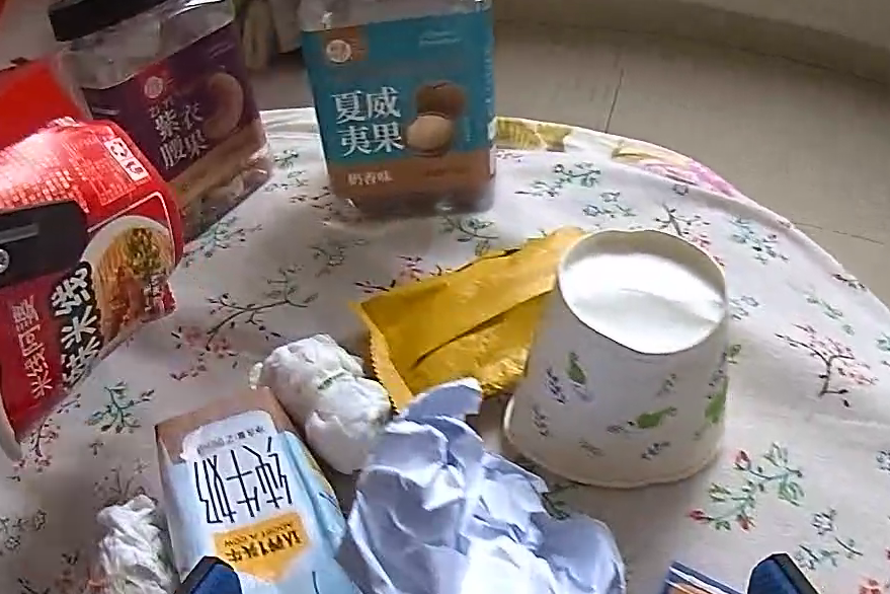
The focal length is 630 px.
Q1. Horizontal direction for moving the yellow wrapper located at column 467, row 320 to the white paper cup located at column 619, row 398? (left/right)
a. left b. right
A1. b

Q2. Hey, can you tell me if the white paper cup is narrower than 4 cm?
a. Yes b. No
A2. b

